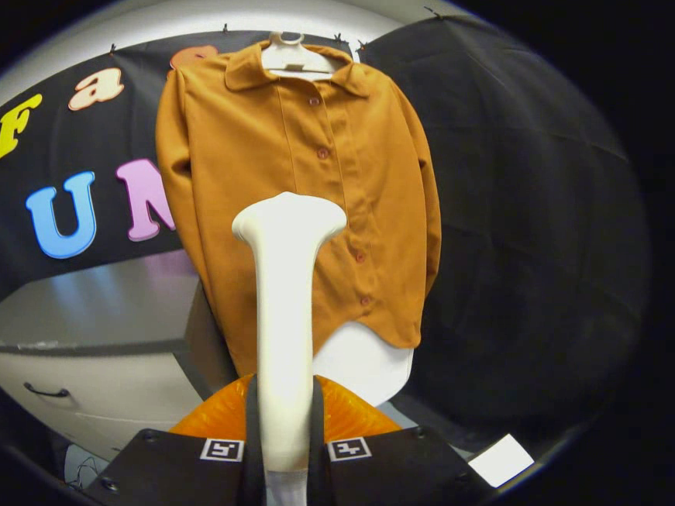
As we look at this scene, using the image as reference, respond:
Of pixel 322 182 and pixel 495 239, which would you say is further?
pixel 495 239

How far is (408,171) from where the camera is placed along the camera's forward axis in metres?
0.402

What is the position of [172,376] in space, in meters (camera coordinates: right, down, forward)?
(-0.155, 0.139, 0.179)

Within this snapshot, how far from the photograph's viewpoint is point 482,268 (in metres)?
0.706

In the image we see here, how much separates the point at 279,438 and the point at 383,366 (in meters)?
0.438

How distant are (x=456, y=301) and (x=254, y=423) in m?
0.865

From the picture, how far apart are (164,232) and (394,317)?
0.770 m

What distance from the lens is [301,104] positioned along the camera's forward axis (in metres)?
0.306

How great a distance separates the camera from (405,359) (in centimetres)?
49.4

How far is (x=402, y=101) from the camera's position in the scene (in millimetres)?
385

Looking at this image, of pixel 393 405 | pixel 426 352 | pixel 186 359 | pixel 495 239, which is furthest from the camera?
pixel 393 405

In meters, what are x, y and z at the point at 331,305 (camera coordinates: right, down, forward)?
(-0.008, 0.094, 0.388)

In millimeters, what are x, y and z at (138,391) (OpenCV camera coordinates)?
(-206, 172, 169)

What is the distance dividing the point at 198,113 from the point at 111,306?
315 mm

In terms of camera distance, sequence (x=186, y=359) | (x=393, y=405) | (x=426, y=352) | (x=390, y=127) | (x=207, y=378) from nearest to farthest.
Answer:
(x=186, y=359) < (x=207, y=378) < (x=390, y=127) < (x=426, y=352) < (x=393, y=405)

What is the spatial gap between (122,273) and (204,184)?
0.253 m

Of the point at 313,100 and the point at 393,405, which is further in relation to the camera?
the point at 393,405

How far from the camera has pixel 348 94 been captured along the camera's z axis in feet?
1.090

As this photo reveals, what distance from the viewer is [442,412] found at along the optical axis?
84.9 cm

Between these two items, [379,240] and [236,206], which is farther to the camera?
[379,240]

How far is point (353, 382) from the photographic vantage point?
17.62 inches

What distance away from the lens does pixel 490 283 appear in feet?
2.249

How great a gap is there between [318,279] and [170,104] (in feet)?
1.240
